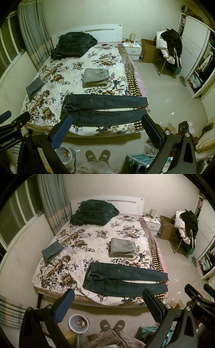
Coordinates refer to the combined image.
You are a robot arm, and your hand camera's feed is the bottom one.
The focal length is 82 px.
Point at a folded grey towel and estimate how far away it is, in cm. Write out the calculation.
Pixel: (123, 248)
Endpoints: (110, 247), (136, 248)
Apparent size = √((136 − 110)² + (248 − 247)²) = 26 px
Physical size ≈ 30.9 cm
Distance from the camera = focal length × physical size ÷ apparent size = 82 × 30.9 ÷ 26 = 97.5 cm
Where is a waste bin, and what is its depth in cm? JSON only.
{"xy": [78, 323], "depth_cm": 86.9}
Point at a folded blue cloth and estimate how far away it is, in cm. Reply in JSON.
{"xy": [52, 251], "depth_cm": 95.6}
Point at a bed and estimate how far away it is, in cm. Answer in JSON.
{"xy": [56, 276], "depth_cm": 84.2}
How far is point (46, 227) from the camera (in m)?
1.239
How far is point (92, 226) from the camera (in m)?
1.369
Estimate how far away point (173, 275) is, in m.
1.348
